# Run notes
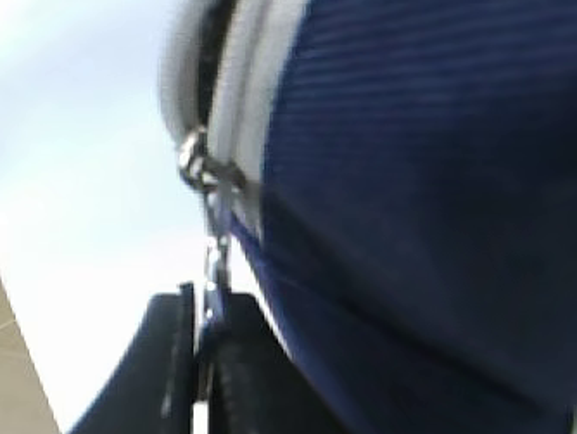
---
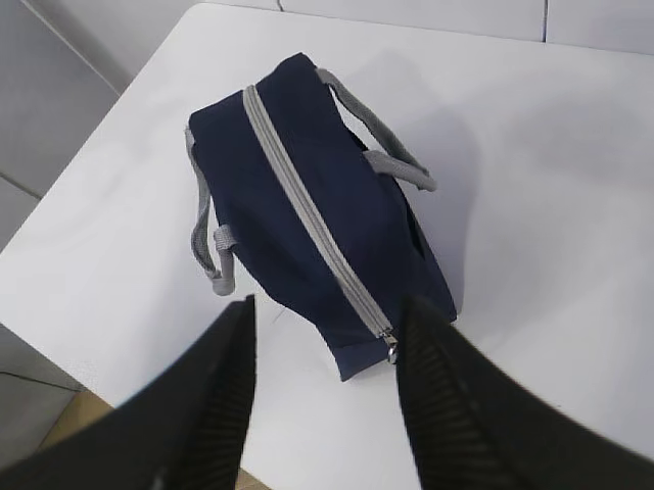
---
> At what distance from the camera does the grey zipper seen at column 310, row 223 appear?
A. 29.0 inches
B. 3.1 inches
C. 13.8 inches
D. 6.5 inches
C.
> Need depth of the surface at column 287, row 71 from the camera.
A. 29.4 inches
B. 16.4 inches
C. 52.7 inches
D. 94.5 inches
B.
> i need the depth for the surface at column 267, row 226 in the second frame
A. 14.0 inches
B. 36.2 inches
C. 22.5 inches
A.
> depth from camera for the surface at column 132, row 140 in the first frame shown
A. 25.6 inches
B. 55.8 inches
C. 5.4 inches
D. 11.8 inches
D.
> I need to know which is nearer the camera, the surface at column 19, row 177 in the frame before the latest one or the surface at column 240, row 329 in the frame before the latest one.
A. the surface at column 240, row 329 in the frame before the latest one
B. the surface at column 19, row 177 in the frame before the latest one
A.
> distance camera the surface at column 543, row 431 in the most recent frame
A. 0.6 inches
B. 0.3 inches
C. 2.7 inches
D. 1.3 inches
C.
